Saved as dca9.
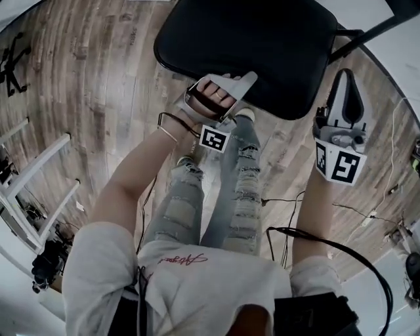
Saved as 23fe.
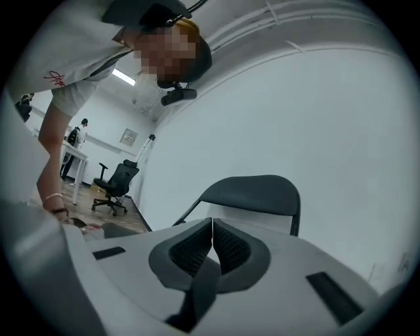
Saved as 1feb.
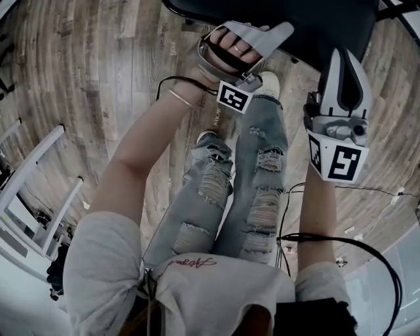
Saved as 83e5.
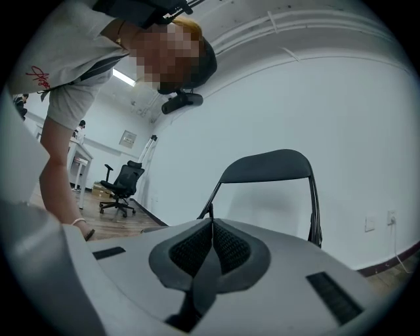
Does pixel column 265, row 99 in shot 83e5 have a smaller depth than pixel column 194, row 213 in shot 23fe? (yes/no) No
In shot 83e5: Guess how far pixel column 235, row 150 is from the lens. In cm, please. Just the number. 80.9
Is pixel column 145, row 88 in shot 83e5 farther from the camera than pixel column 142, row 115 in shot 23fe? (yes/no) No
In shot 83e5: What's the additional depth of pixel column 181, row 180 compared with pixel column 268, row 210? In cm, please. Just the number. 61.3
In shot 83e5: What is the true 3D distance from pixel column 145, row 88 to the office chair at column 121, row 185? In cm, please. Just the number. 244.1
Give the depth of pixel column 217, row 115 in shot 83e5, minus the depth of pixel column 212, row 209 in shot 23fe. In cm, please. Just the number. 52.9
